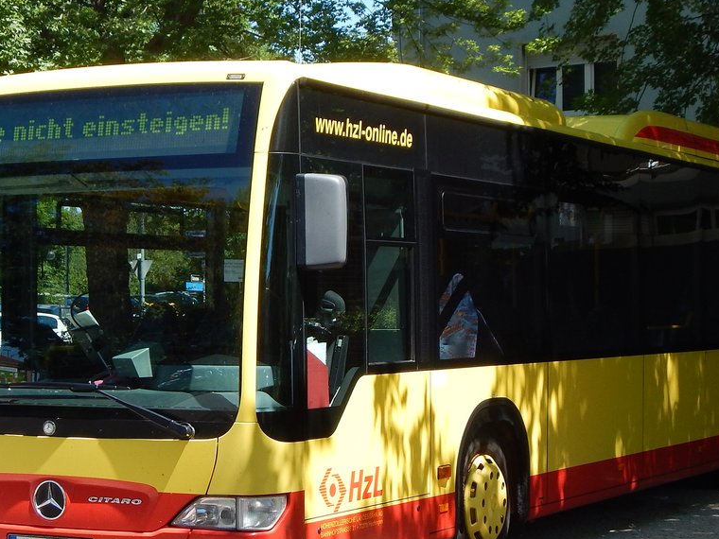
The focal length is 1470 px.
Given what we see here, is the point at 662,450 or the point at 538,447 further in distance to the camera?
the point at 662,450

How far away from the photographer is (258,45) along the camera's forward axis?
2451 cm

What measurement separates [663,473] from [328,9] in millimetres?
14772

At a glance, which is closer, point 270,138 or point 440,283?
point 270,138

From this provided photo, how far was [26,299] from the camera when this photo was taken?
746 centimetres

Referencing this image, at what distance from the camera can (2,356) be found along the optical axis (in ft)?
24.5

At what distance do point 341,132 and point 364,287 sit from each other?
821 millimetres

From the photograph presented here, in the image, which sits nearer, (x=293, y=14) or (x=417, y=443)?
(x=417, y=443)

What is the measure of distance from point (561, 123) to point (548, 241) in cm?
99

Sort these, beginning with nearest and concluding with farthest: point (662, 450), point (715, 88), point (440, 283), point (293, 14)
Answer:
point (440, 283)
point (662, 450)
point (715, 88)
point (293, 14)

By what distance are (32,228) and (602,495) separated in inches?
190

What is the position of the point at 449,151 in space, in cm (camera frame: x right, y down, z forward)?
(53, -69, 864)

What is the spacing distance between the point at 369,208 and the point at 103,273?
1494 millimetres

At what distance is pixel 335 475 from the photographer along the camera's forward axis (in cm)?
737

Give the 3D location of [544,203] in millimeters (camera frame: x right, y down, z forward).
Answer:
(1215, -431, 9708)

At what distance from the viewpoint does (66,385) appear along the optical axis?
23.8 feet

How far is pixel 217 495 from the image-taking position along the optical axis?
6935mm

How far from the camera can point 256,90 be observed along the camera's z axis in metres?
7.18

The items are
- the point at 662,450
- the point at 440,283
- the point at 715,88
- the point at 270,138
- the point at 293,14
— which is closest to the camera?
the point at 270,138

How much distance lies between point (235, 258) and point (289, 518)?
1.28 meters

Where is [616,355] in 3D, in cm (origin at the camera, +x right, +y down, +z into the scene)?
(186, 62, 1069)

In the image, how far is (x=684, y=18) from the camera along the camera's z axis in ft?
63.8

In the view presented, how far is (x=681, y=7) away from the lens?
19.5 metres
